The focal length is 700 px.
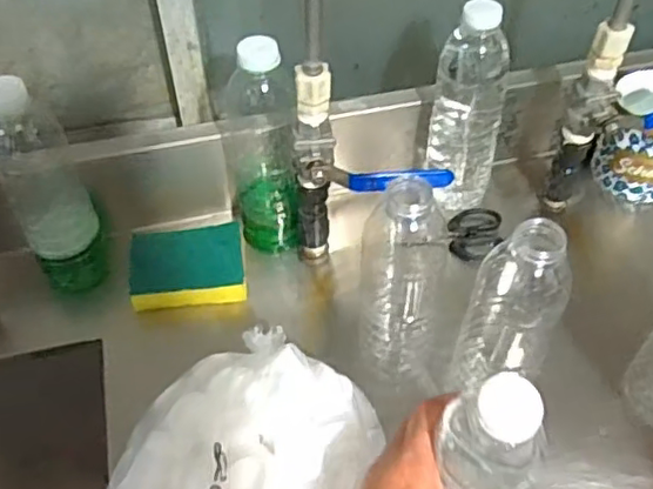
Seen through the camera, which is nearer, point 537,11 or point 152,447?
point 152,447

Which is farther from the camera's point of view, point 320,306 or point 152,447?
point 320,306

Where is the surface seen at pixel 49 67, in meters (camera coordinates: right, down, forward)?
(-0.268, -0.171, 0.677)

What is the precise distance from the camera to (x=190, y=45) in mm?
646

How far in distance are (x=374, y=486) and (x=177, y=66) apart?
0.44 m

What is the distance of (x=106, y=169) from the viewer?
0.71 metres

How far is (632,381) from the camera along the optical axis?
1.860 ft

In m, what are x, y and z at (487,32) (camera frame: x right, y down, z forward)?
(0.131, -0.172, 0.569)

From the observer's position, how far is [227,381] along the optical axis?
480 mm

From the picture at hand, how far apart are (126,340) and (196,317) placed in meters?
0.06

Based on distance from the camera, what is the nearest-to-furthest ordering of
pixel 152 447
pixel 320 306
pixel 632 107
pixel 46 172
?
pixel 152 447 → pixel 46 172 → pixel 320 306 → pixel 632 107

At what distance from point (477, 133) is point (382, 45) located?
14.5 cm

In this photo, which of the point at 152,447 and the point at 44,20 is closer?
the point at 152,447

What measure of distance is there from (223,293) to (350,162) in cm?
19.8

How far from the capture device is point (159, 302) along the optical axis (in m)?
0.61

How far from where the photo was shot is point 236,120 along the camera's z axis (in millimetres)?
565

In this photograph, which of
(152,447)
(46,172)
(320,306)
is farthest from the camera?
(320,306)

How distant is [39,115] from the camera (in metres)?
0.53

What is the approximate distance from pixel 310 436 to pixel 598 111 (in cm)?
36.2

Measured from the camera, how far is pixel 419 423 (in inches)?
15.85

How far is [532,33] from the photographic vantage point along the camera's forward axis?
2.404ft

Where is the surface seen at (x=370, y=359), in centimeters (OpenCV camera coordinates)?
(3.7, 9.6, 58.5)

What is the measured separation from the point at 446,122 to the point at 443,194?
7.8 cm
